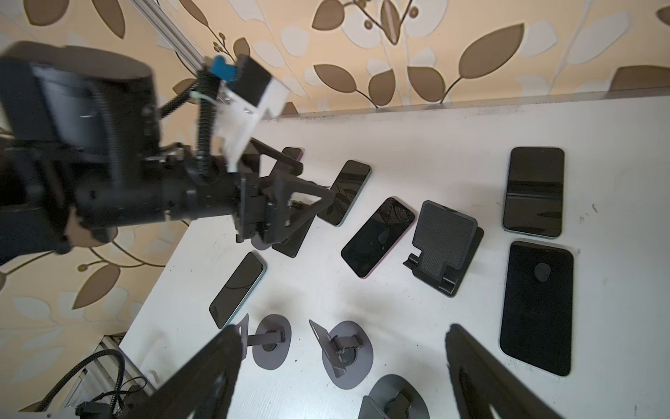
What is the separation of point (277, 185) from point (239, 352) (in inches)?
6.23

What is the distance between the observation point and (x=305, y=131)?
2.229 feet

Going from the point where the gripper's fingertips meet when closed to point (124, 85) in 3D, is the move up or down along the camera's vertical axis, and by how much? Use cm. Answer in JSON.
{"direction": "up", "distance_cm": 12.5}

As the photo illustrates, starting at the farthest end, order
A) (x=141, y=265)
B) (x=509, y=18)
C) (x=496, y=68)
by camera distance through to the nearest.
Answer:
(x=141, y=265), (x=496, y=68), (x=509, y=18)

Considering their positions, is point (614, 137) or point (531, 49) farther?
point (531, 49)

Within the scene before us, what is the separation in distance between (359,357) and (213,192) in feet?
1.023

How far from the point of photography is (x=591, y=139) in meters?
0.374

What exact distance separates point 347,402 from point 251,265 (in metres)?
0.310

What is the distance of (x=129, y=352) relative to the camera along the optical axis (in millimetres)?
569

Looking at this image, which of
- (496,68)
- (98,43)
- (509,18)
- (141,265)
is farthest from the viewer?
(141,265)

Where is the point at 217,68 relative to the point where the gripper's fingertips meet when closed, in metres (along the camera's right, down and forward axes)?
(-0.094, -0.146, 0.082)

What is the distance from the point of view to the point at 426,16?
0.420m

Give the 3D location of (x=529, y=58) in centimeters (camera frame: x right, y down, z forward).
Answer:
(33.7, -24.4, 42.0)

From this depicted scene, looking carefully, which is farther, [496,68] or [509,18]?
[496,68]

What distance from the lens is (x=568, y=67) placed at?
16.22 inches

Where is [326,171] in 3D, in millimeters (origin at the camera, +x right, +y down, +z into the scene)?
(-33, -76, 574)

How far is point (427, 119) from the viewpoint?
52.3 cm

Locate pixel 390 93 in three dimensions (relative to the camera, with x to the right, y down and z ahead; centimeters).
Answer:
(12.2, -25.3, 57.7)

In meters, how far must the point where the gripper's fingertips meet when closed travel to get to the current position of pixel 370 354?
0.316

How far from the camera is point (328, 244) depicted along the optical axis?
48.1 centimetres

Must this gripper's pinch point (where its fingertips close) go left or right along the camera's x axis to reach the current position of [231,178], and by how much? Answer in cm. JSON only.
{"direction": "left", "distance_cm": 10.5}

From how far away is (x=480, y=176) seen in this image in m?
0.418

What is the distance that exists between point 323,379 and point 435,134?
0.474 metres

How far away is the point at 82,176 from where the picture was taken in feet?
0.580

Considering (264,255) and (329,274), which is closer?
(329,274)

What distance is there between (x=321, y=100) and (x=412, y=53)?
27.3cm

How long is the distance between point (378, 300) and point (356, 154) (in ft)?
1.017
